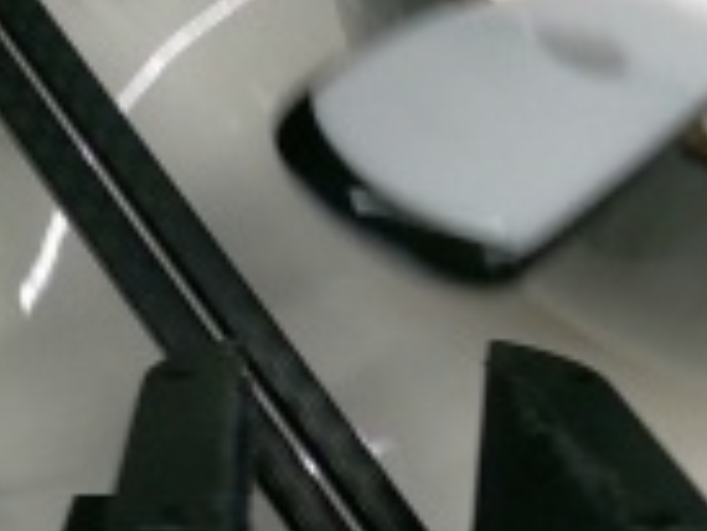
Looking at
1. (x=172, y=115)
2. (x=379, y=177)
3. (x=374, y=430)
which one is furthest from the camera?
(x=172, y=115)

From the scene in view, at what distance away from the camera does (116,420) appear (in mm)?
142

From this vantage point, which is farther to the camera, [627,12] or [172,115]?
[172,115]

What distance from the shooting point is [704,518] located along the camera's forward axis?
0.074 metres

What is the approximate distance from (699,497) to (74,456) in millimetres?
85

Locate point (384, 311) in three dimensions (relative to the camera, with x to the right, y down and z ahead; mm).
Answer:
(4, 6, 151)

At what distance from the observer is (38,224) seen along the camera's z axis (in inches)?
5.98

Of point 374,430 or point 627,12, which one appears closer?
point 627,12

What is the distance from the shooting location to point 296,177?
0.062 m

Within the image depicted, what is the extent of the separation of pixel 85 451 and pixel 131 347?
0.016m

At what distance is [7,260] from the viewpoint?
0.147m

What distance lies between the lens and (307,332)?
5.87 inches

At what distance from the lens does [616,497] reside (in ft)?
0.246

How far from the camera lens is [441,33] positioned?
7.1 centimetres

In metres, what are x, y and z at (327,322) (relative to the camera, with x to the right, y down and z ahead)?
(-0.004, 0.008, 0.150)

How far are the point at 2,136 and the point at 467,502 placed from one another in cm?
7.9

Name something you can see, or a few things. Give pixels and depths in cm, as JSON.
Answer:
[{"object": "white spoon", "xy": [544, 110], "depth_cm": 6.6}]
